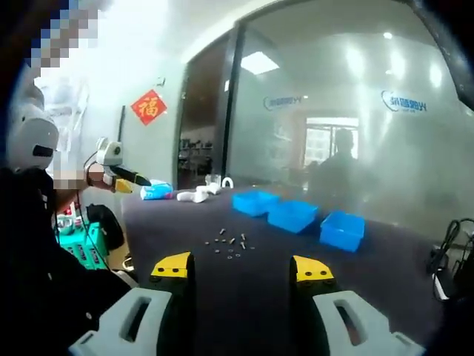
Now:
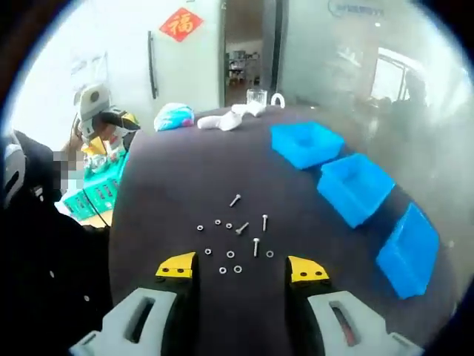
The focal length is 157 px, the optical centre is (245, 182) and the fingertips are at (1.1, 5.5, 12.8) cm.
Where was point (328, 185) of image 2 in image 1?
[274, 215]
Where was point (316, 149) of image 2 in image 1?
[263, 202]
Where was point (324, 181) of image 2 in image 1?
[271, 215]
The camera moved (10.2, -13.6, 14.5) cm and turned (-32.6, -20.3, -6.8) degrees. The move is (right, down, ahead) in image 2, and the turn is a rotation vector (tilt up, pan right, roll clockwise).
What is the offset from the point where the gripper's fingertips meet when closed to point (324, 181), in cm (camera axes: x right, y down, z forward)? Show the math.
Same point in image 1: (271, 215)
Lens distortion: small
Without the rotation = (271, 215) rotated by (32.6, 20.3, 6.8) degrees = (340, 127)
Shift in y = 127 - 181 = -54 px
Pixels from centre = 127 - 182 = -55 px
Depth = (focal length * move down - pixels from centre * move ahead) / shift = (157 * (-13.6) - (-55) * 14.5) / (-54) = (-2135.2 - (-797.5)) / (-54) = -1337.7 / (-54) = 24.8 cm
Right of the camera ≈ 13.7 cm
Down from the camera ≈ -0.2 cm
Offset = (right, down, depth) - fingertips = (13.7, -0.2, 24.8) - (1.1, 5.5, 12.8) = (12.6, -5.7, 12.0) cm
Would the fingertips close on that exact spot? no
